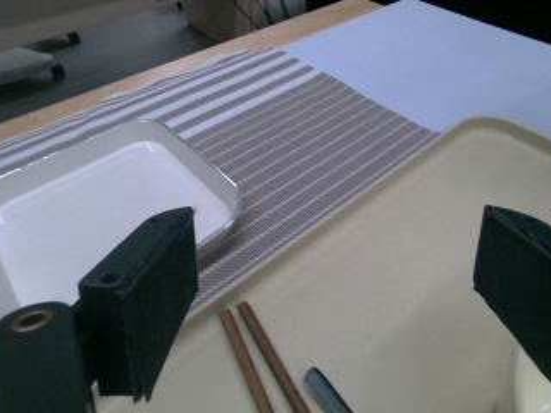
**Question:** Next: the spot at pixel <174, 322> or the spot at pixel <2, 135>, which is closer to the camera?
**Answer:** Pretty sure it's the spot at pixel <174, 322>.

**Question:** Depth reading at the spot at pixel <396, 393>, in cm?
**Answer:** Its depth is about 17.9 centimetres.

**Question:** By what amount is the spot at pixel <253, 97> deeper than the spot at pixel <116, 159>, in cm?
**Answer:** My estimate is 5.5 centimetres.

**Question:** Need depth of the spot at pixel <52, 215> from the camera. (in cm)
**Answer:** Maybe 27.3 centimetres.

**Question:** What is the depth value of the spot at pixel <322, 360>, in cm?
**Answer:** The spot at pixel <322, 360> sits about 19.2 centimetres away.

